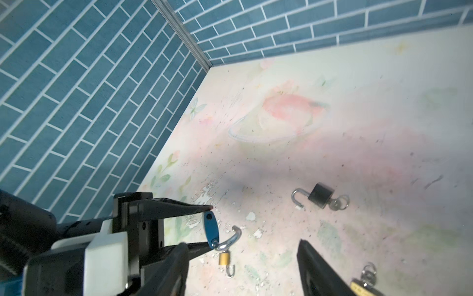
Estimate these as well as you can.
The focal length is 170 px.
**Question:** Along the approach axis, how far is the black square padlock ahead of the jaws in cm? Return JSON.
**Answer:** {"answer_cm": 16.8}

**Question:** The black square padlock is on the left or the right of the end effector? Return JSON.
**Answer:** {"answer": "right"}

